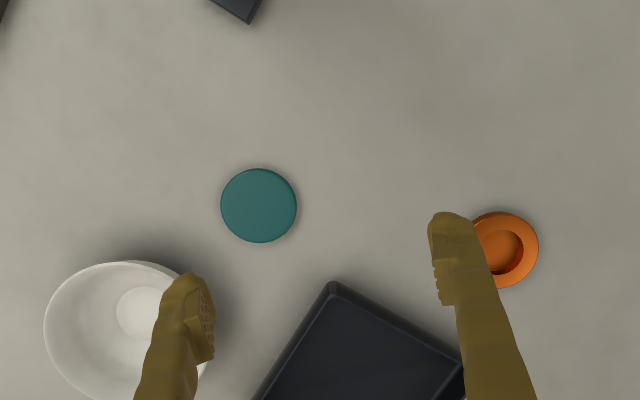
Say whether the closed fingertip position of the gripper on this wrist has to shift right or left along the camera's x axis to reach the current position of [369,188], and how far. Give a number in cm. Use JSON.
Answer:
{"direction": "right", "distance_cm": 4.9}

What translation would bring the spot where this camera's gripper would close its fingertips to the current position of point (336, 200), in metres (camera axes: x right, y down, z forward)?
(0.017, -0.029, 0.207)

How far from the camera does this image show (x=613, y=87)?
35.9 cm

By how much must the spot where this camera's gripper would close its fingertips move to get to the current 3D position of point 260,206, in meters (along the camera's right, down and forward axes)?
(-0.057, -0.024, 0.198)

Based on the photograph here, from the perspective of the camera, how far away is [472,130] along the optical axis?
1.197 feet

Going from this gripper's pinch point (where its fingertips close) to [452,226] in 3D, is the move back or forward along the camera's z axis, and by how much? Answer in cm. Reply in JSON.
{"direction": "back", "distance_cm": 2.0}

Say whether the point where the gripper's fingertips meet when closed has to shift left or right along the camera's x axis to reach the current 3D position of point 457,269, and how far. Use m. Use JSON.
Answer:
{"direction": "right", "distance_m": 0.045}

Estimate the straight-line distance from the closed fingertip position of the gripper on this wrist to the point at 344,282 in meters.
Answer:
0.235

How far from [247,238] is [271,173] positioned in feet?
0.226

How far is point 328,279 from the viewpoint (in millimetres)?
396

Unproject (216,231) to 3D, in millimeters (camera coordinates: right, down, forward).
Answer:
(-103, 31, 382)

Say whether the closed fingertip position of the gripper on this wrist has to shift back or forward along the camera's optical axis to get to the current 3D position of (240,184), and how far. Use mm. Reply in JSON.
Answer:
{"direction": "forward", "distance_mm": 193}

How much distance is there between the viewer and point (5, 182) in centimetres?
36.7

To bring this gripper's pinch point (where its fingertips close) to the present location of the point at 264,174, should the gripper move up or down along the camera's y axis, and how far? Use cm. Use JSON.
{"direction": "up", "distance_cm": 5.4}

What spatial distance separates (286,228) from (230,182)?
69mm

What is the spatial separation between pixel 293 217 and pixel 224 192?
7.0cm

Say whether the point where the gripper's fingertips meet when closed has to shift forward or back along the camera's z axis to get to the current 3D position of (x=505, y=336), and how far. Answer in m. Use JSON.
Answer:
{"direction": "back", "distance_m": 0.084}

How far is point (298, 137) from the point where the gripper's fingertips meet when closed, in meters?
0.213

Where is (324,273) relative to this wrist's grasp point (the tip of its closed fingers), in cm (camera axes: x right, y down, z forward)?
(0.5, 4.5, 22.4)

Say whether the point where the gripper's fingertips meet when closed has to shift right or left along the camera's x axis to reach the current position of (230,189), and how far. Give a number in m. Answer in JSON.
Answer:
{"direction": "left", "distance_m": 0.084}
